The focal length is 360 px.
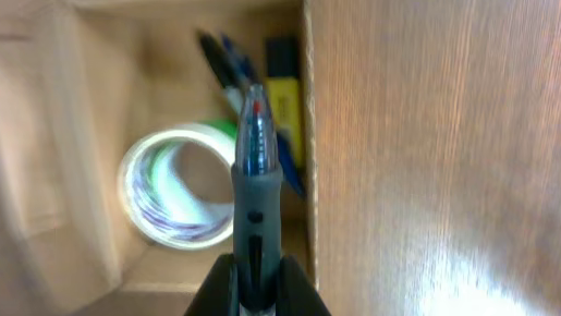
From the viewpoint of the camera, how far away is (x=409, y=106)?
0.290m

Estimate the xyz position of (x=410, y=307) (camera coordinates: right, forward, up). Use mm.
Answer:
(125, 352, -145)

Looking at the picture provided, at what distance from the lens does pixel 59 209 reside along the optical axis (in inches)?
13.19

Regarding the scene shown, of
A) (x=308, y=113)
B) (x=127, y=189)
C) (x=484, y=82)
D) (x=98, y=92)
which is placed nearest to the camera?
(x=98, y=92)

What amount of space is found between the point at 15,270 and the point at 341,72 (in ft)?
1.271

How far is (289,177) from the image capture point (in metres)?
0.288

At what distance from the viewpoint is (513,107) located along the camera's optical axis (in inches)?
11.30

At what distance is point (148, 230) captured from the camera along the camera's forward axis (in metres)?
0.248

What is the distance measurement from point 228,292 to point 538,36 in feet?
1.011

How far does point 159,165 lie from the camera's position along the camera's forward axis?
25.9 centimetres

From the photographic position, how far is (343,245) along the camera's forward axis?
333mm

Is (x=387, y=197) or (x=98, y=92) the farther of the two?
(x=387, y=197)

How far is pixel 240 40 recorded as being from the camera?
0.278m

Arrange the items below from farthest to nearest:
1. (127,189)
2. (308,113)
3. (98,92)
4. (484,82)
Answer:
(484,82) > (308,113) > (127,189) > (98,92)

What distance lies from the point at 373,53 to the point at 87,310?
1.262ft

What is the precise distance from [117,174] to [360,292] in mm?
250

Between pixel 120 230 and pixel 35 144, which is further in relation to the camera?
pixel 35 144

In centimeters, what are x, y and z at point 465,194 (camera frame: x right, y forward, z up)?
(15.9, 31.2, -3.1)

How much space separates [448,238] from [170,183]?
24.8 centimetres

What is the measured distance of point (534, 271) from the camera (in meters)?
0.333

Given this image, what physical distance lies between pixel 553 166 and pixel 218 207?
0.284 meters

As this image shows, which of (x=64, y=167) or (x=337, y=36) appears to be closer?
(x=337, y=36)

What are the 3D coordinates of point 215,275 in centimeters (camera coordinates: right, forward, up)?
(-1.5, 7.9, -2.6)
